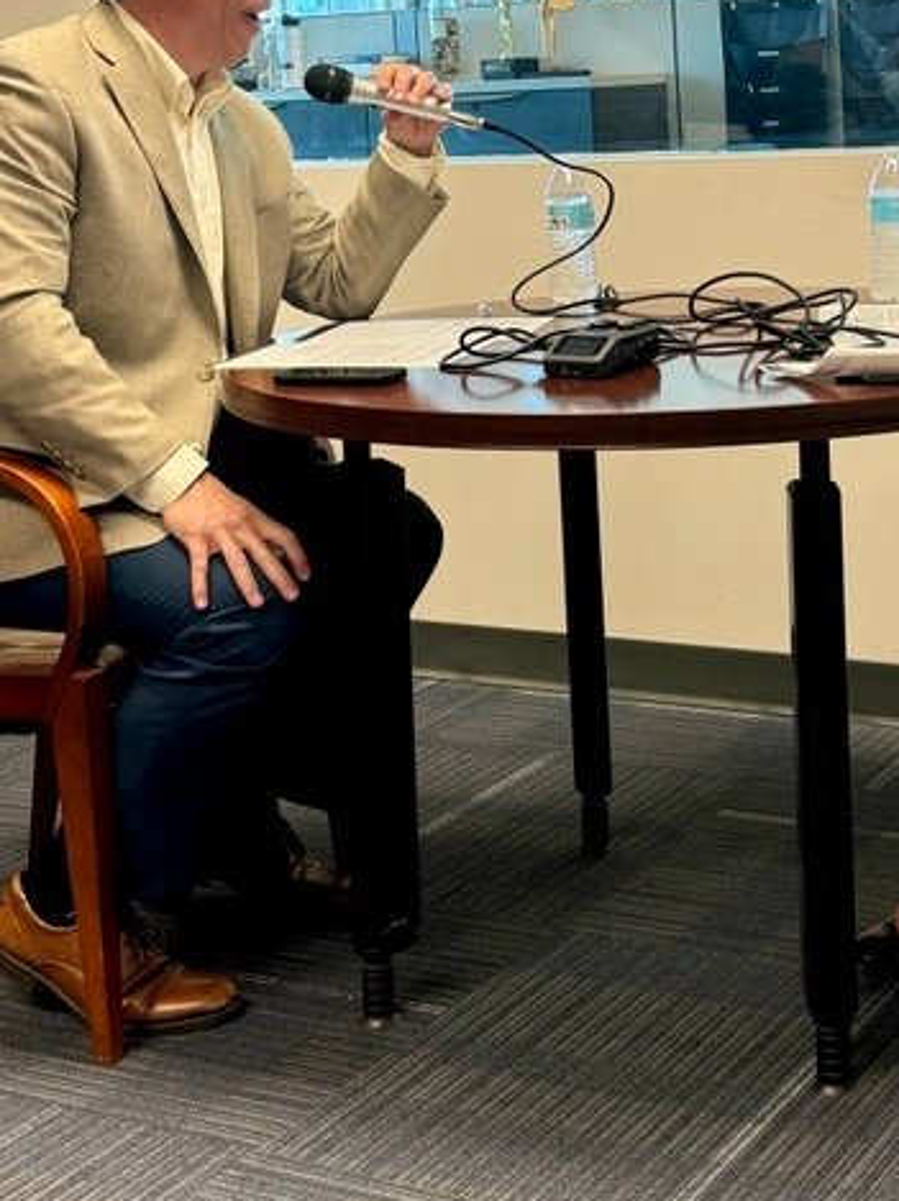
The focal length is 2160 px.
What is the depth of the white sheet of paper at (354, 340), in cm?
259.6
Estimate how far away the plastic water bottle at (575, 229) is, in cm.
330.1
